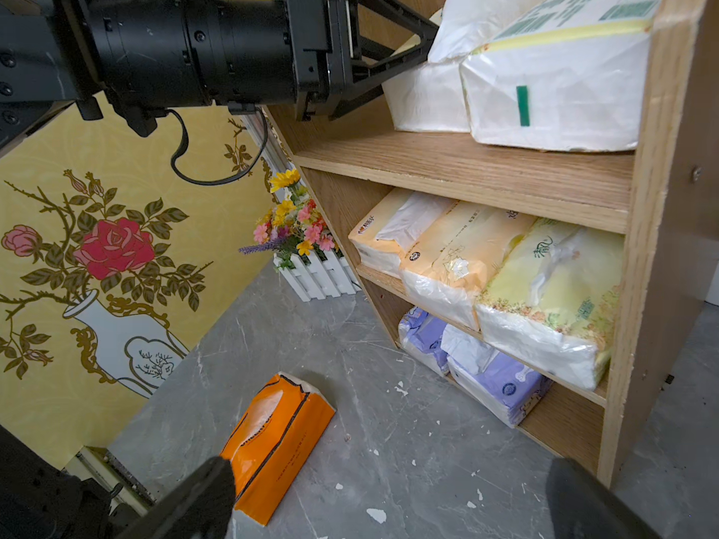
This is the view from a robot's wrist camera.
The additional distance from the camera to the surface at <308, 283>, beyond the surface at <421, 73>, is 451 mm.
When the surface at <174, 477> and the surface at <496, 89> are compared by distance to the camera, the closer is the surface at <496, 89>.
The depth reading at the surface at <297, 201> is 650 mm.
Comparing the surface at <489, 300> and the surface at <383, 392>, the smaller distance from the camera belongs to the surface at <489, 300>.
